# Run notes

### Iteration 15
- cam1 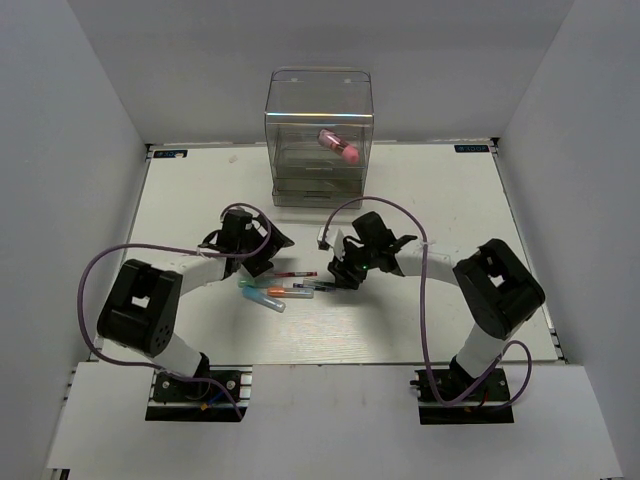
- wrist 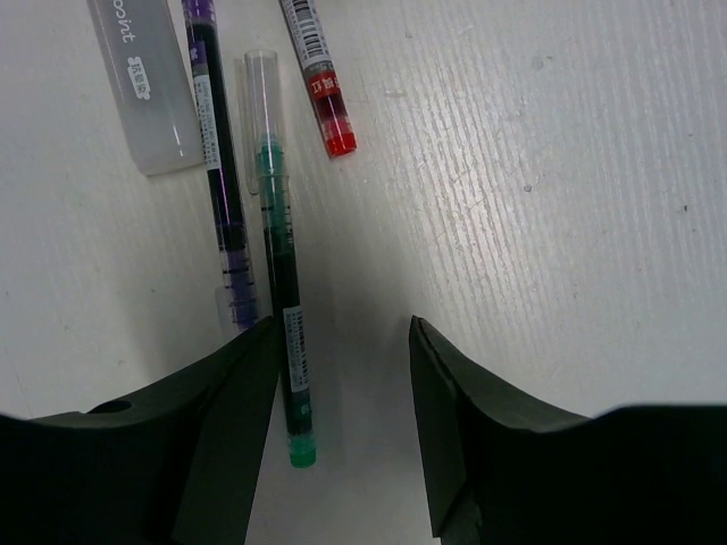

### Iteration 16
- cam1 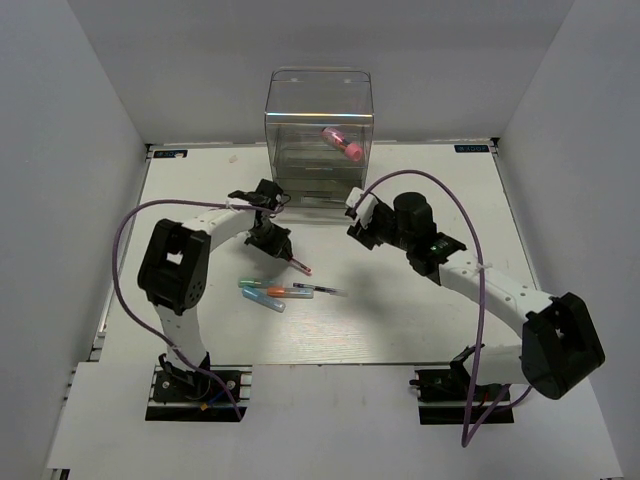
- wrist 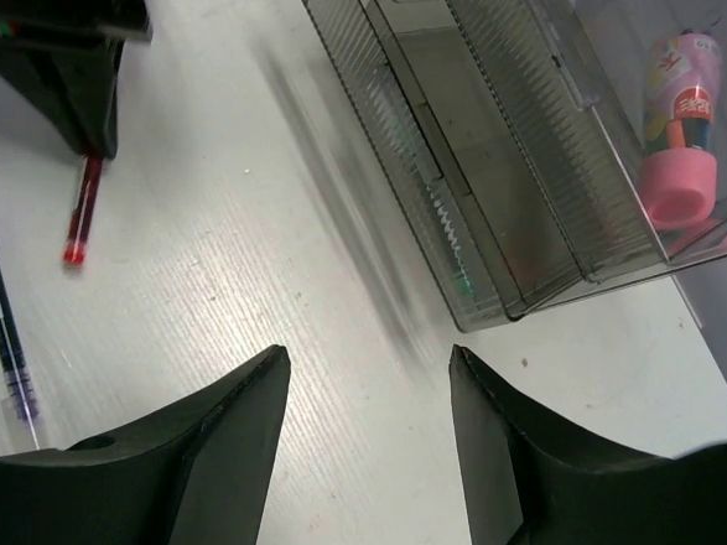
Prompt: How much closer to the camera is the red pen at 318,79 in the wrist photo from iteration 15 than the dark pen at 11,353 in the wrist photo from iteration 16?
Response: 10.2 cm

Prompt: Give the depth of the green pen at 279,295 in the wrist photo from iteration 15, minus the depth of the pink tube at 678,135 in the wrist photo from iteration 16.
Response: -13.9 cm

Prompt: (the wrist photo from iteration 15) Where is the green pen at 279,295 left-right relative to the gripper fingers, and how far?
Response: 2.3 cm left

